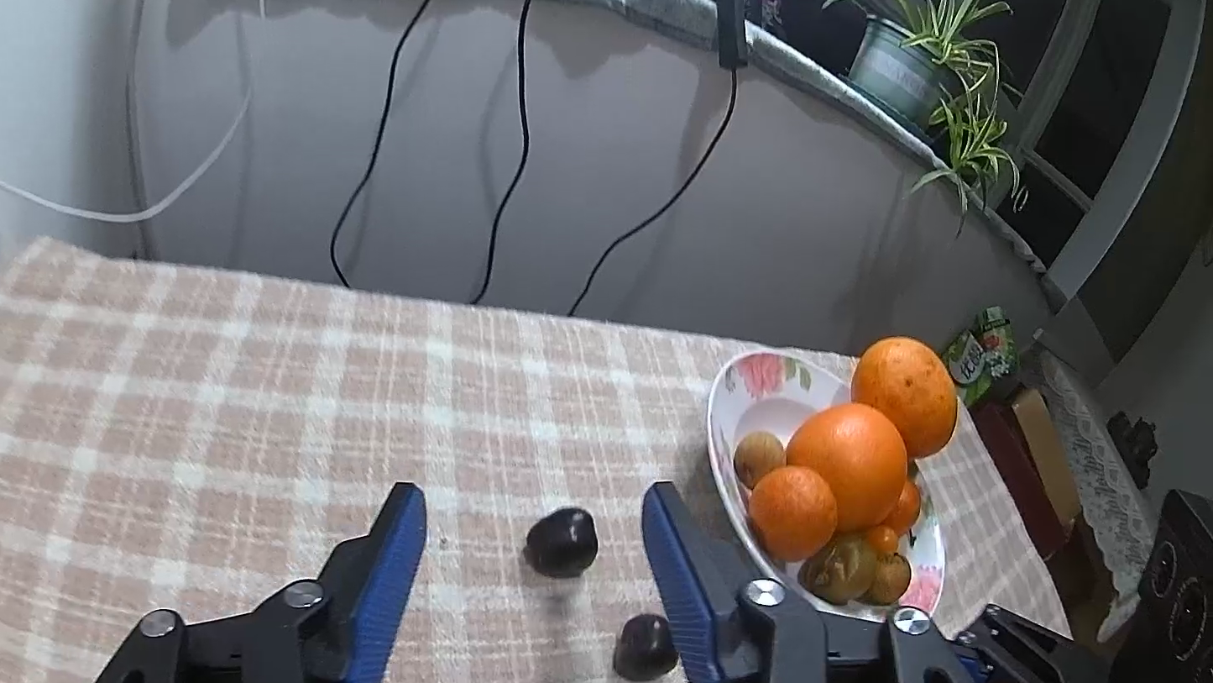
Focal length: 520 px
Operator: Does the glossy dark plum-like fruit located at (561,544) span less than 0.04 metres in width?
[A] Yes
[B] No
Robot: A
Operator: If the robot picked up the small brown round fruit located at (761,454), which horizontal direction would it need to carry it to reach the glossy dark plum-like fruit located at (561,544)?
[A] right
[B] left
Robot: B
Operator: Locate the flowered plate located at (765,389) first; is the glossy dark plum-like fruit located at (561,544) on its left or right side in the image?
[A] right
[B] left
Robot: B
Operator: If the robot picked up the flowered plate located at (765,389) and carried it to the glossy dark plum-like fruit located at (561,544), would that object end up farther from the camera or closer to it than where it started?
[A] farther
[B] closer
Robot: B
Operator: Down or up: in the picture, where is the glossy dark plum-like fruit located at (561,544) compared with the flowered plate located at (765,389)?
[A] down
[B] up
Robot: A
